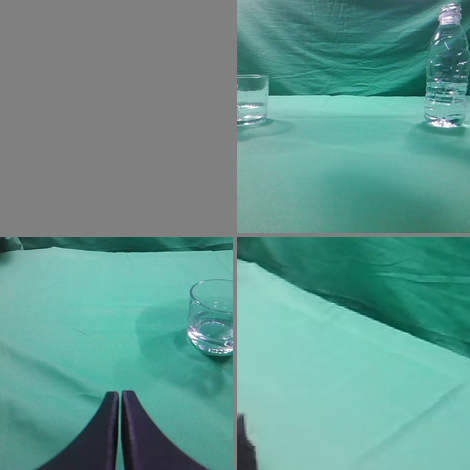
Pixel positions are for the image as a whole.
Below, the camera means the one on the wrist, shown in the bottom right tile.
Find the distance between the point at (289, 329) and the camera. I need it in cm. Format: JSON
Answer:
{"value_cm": 68.3}
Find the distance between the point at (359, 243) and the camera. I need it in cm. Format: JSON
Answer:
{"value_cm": 70.6}
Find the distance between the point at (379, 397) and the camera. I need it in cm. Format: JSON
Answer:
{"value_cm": 54.6}
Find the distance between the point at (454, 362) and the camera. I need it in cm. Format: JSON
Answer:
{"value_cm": 59.8}
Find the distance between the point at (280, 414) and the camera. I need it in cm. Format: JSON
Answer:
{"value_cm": 52.9}
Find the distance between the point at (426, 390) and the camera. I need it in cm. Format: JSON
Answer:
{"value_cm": 55.2}
